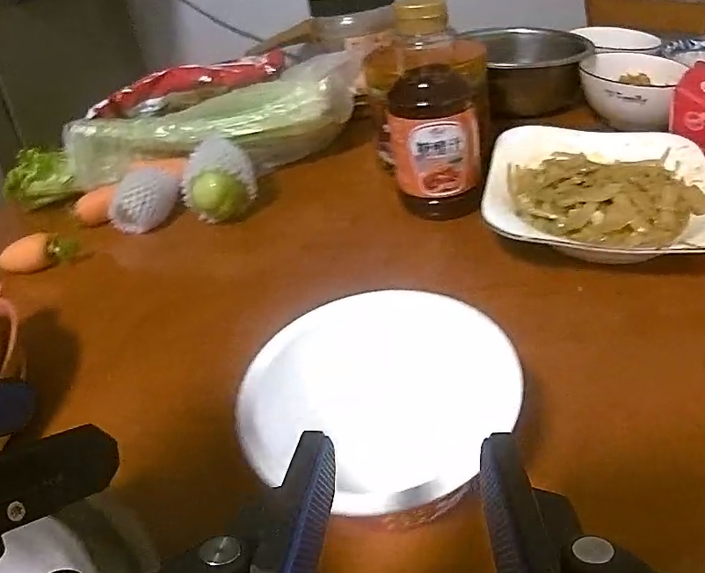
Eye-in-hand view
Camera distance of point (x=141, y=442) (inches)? 10.8 in
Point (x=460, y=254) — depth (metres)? 0.348 m
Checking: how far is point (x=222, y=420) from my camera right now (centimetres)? 27.7 cm
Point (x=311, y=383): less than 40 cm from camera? yes
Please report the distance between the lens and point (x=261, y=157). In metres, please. 0.476 m
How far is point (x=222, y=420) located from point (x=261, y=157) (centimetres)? 27.3 cm
